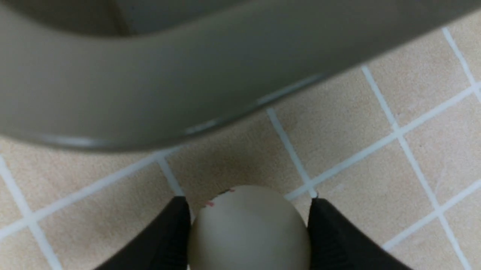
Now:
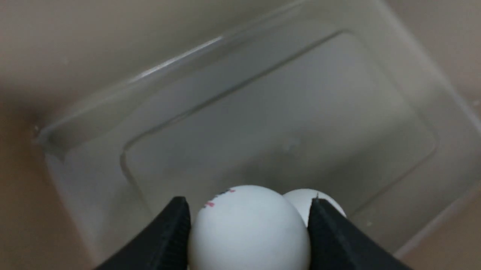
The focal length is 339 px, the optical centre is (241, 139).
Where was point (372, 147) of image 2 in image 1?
out of view
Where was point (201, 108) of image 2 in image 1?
out of view
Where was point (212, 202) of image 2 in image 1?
moved
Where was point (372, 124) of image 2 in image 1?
out of view
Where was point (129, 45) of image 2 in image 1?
out of view
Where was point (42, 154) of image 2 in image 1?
out of view
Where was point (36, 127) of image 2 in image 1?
out of view
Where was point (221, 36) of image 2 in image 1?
out of view
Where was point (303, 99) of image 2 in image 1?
out of view
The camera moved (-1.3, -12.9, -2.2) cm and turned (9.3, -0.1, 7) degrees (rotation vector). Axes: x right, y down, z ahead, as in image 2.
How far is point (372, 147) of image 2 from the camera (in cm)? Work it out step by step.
Match in image 1: out of view, so can't triangulate
Estimated depth: about 21.3 cm
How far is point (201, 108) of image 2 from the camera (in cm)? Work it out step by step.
Match in image 1: out of view, so can't triangulate
Estimated depth: about 20.2 cm
